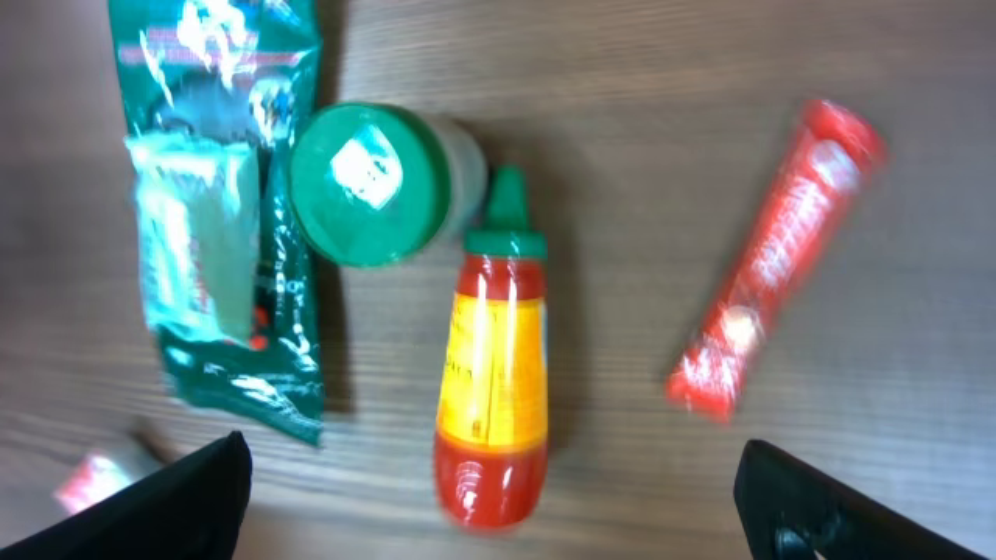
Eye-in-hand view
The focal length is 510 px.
1. Width of the sauce bottle please.
47 millimetres
2. How far is the sauce bottle from where the picture was taken?
233 millimetres
3. Looking at this picture, how long is the sauce bottle?
177 millimetres
